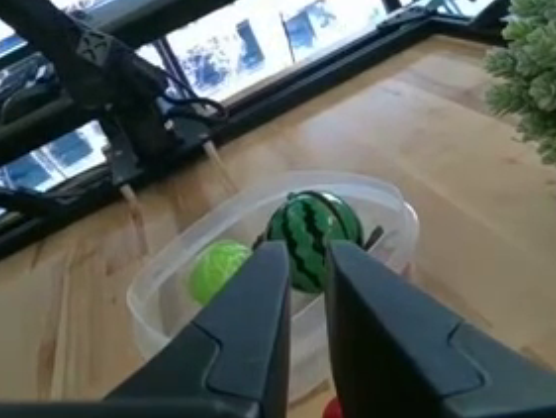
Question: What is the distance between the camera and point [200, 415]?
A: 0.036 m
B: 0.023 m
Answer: A

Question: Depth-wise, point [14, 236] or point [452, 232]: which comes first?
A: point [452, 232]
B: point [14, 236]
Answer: A

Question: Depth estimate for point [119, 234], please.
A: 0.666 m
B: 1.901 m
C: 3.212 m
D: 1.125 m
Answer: A

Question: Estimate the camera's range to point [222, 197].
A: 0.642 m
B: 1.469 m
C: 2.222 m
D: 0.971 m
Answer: A

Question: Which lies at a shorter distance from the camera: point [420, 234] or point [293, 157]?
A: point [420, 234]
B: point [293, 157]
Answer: A

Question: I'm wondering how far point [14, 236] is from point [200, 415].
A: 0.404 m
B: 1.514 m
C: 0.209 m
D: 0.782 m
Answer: D

